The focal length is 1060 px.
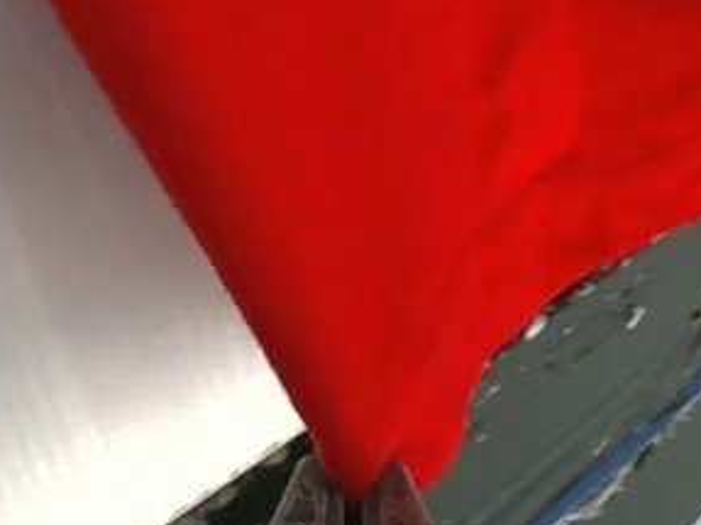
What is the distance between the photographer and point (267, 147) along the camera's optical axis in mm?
171

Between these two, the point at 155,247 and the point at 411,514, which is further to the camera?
the point at 155,247

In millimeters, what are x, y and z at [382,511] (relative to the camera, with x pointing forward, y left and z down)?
(114, -3, 27)

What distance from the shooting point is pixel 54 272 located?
161mm

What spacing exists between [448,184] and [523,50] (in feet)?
0.101

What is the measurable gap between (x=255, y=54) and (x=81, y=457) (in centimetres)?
7.2

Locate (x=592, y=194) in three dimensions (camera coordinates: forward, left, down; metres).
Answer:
(0.218, -0.050, -0.014)

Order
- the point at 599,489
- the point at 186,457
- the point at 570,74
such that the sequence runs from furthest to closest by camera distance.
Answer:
the point at 599,489
the point at 570,74
the point at 186,457

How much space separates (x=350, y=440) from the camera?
138 mm

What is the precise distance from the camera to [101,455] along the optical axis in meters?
0.177

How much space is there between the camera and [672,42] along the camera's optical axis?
0.727 feet

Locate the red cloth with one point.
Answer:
[455,52]

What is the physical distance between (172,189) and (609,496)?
0.181m

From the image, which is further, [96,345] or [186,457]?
[186,457]

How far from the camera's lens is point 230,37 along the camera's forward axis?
0.533ft

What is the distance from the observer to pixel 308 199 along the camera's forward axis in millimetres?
177

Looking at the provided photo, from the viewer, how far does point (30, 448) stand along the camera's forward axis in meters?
0.167

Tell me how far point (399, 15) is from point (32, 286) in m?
0.075
